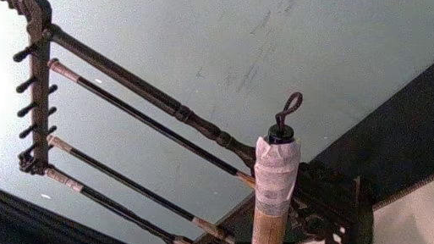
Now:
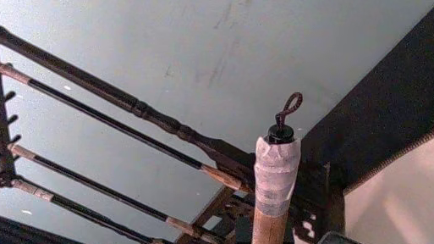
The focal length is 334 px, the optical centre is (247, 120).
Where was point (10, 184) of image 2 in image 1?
[42, 172]
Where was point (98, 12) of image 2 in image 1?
[138, 11]
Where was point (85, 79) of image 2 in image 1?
[131, 80]
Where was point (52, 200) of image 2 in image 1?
[81, 191]
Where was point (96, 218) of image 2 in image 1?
[121, 211]
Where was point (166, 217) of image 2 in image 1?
[192, 217]
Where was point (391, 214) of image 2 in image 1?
[425, 235]
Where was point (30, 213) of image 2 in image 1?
[48, 198]
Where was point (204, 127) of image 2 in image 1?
[230, 128]
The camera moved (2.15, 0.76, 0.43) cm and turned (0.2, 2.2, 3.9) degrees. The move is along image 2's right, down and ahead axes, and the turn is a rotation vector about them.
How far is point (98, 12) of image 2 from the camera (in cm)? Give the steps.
In image 1: (138, 11)
Lens distortion: small
Without the rotation = (138, 11) rotated by (-0.2, -2.2, -3.9) degrees = (116, 19)
Disparity in x = 116 - 98 = 18 px
Pixels from centre = 116 - 247 = -131 px
Depth = (focal length · move right - pixels from centre · move ahead) / disparity = (334 · 2.15 - (-131) · 0.43) / 18 = (718.1 - (-56.33)) / 18 = 774.43 / 18 = 43.0 cm
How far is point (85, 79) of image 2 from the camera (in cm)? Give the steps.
In image 1: (131, 80)
Lens distortion: small
Without the rotation = (131, 80) rotated by (-0.2, -2.2, -3.9) degrees = (114, 89)
Disparity in x = 114 - 85 = 29 px
Pixels from centre = 114 - 247 = -133 px
Depth = (focal length · move right - pixels from centre · move ahead) / disparity = (334 · 2.15 - (-133) · 0.43) / 29 = (718.1 - (-57.19)) / 29 = 775.29 / 29 = 26.7 cm
